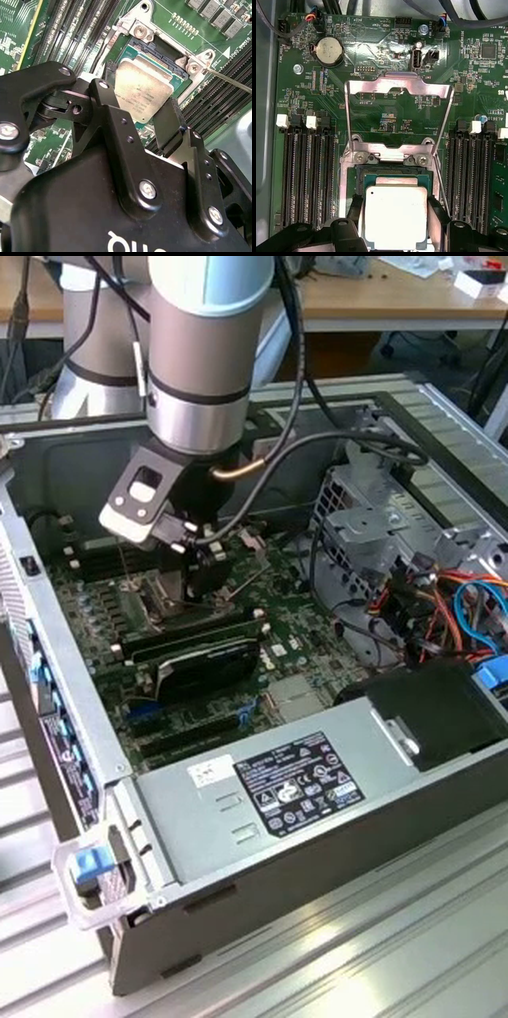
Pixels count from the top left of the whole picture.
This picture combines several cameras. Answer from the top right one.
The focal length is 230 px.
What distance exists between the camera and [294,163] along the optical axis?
17.3 cm

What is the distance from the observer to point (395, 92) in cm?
17.5

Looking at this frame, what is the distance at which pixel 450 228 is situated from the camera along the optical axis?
0.329 ft

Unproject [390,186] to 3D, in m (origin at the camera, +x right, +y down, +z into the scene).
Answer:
(0.006, 0.041, 0.153)

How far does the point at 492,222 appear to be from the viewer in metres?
0.168

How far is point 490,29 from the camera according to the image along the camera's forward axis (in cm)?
17.9

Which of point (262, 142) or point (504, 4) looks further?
point (504, 4)

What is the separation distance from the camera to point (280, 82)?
0.578ft

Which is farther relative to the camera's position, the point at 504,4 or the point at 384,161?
the point at 504,4

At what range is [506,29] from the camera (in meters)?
0.179

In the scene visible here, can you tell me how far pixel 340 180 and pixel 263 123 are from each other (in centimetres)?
7.1

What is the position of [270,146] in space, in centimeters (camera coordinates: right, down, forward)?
(-8.5, 1.5, 17.2)

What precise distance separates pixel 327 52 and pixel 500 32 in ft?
0.449

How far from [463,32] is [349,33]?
0.090 metres

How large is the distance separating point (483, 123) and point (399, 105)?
63 millimetres

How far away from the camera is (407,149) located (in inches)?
6.76
